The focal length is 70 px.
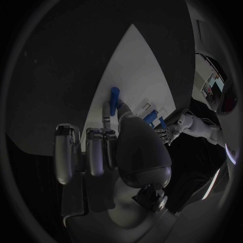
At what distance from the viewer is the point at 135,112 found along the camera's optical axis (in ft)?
0.588

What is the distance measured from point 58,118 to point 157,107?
27.6 cm

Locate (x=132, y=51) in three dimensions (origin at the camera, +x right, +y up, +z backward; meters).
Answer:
(0.018, 0.078, -0.076)

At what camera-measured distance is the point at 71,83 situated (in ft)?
0.267

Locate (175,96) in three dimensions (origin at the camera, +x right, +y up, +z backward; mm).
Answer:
(213, 76, -203)

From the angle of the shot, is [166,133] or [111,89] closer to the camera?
[111,89]

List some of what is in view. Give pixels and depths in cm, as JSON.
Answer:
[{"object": "small blue peg", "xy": [114, 94], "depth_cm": 10.8}]

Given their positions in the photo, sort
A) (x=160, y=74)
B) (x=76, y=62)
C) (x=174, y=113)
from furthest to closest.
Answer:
(x=174, y=113) > (x=160, y=74) > (x=76, y=62)

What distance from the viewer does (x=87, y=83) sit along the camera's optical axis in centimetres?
9.3

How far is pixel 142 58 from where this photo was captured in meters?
0.086

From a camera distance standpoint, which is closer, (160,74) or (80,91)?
(80,91)

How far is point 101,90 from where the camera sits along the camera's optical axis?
0.356 ft

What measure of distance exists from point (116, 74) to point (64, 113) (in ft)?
0.384

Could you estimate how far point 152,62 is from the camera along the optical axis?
0.094 meters

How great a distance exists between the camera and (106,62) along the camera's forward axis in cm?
7.9

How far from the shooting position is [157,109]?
219mm

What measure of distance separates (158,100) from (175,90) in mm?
78

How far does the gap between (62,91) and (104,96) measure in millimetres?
76
